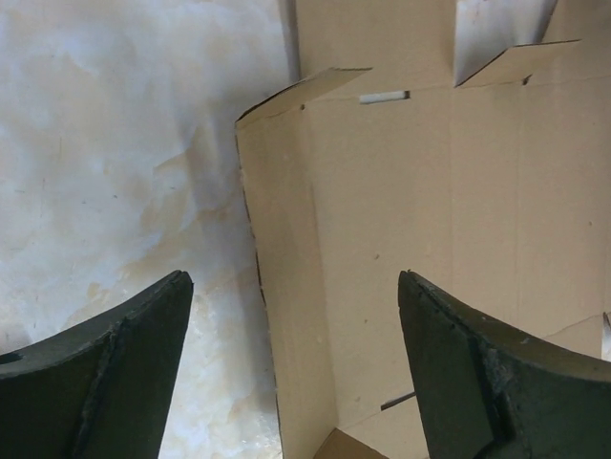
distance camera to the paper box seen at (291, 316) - 19.7 centimeters
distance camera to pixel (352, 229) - 21.3 centimeters
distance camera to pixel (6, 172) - 14.8 centimeters
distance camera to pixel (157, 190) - 17.1 centimeters
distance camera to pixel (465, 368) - 9.1 centimeters
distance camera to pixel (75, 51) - 15.0 centimeters
